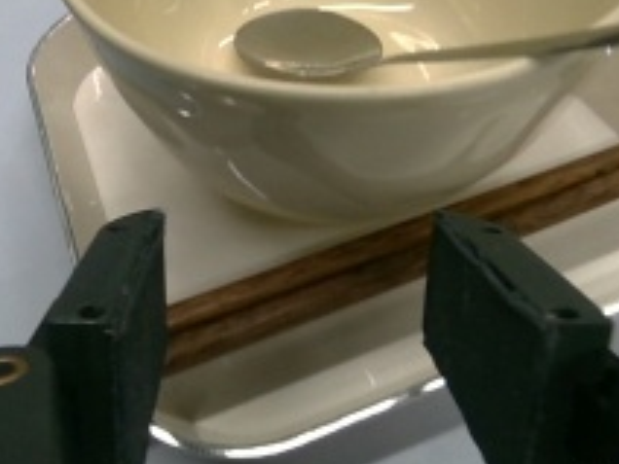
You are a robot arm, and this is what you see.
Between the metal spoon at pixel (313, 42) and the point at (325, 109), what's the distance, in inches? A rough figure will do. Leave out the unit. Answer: 3
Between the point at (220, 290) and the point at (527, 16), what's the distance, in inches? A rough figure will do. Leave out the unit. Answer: 4
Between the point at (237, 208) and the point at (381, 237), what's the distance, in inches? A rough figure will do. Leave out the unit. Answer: 2
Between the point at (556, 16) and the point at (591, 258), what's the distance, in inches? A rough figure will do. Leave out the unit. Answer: 2
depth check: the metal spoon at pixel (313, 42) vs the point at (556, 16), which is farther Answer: metal spoon at pixel (313, 42)
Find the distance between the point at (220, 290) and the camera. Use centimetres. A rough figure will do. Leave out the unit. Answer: 12
